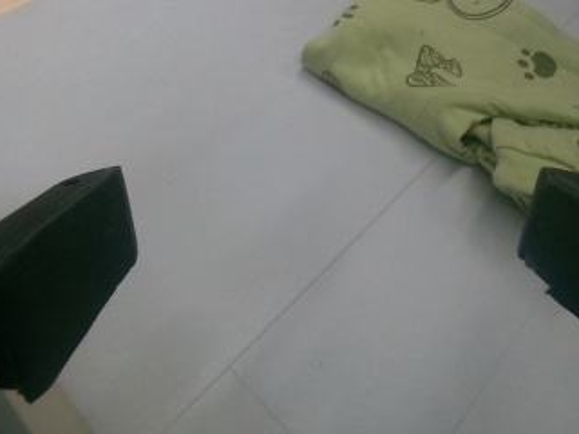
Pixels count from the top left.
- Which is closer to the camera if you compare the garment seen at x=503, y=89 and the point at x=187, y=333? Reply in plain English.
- the point at x=187, y=333
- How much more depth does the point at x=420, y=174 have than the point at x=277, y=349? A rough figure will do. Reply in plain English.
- The point at x=420, y=174 is 52 millimetres farther back.
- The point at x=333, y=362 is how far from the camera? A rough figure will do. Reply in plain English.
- 183 millimetres.
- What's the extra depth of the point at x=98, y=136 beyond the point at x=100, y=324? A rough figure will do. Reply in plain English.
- 54 millimetres farther.
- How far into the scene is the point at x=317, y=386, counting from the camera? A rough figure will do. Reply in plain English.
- 178 millimetres.
